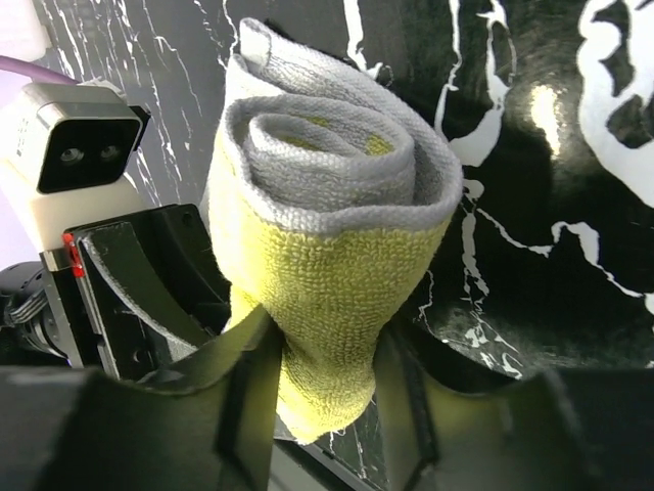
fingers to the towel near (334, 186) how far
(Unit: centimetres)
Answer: 6.4 centimetres
